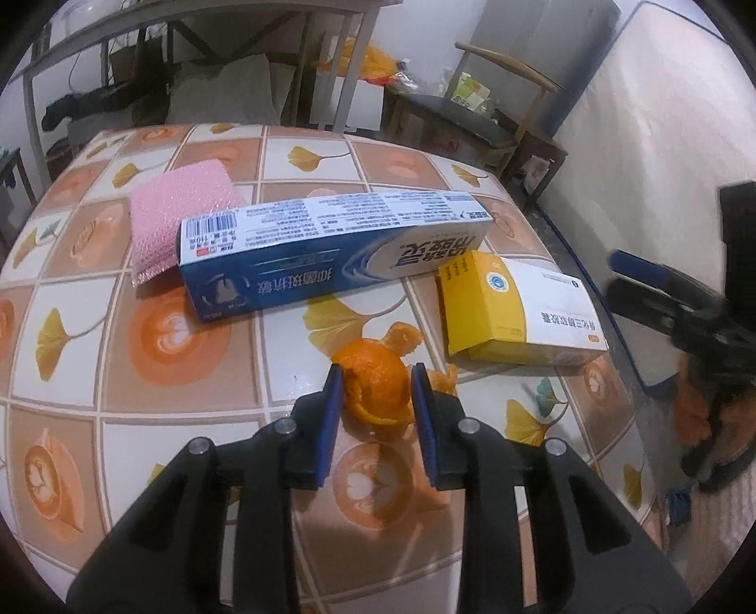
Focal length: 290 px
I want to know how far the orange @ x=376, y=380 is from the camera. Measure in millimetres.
119 millimetres
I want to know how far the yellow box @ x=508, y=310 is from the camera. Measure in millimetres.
163 millimetres
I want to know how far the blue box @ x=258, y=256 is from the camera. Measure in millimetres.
126 millimetres
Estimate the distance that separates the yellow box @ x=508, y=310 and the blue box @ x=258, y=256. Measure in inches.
5.6 inches
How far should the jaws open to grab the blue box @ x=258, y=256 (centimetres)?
5.7 centimetres
